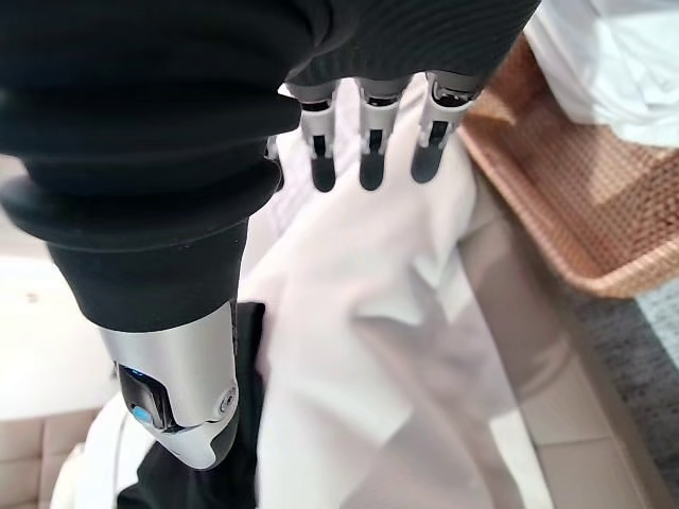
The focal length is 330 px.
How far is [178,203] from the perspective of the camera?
4.9cm

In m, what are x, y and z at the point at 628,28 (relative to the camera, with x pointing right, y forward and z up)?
(0.254, 0.275, 0.203)

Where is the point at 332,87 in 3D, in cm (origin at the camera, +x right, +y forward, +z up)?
(0.2, 12.0, 6.5)

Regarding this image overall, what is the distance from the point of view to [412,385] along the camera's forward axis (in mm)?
306

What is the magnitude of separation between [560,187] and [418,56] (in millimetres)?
381

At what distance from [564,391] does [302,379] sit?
0.231m

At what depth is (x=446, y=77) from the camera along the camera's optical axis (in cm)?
11.4

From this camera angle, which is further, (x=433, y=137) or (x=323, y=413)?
(x=323, y=413)

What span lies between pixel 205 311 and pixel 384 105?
0.375ft

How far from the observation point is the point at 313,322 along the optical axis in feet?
1.070

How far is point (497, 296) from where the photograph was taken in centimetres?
34.4

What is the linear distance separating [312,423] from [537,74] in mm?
466

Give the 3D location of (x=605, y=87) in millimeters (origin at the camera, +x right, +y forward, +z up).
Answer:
(257, 307, 168)

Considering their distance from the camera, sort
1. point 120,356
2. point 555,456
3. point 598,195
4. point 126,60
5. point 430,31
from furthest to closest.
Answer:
point 598,195 > point 555,456 > point 430,31 > point 120,356 > point 126,60

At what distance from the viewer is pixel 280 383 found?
31.5 centimetres

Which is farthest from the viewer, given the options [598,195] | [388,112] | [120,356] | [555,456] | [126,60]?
[598,195]

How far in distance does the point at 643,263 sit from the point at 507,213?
0.133 m

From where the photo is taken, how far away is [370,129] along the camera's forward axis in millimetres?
147

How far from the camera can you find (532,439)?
0.973 feet

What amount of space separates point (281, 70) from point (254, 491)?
0.330 m

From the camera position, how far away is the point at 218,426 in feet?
0.256

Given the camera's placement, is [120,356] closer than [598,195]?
Yes
